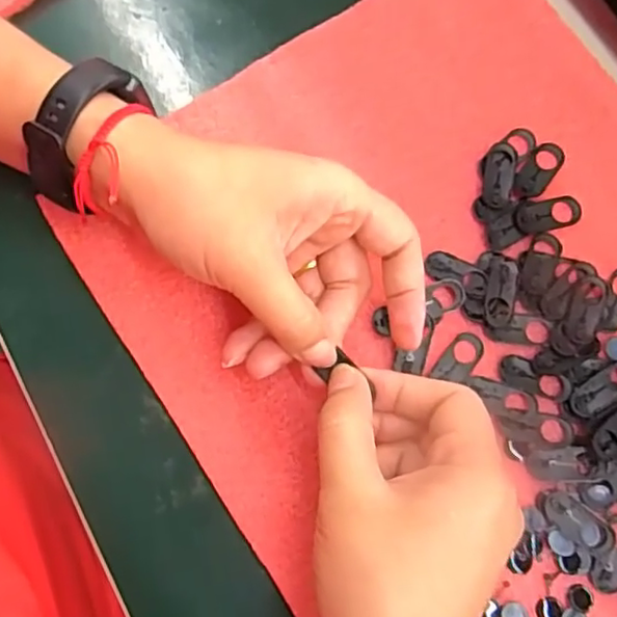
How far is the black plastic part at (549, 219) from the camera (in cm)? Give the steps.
Edge pixels: (513, 219), (581, 212)
Real size: about 3.1 cm
Apparent size = sqrt((581 - 513)^2 + (219 - 212)^2) = 68 px
Focal length: about 650 px
Depth = focal length * real size / apparent size = 650 * 3.1 / 68 = 29.6 cm
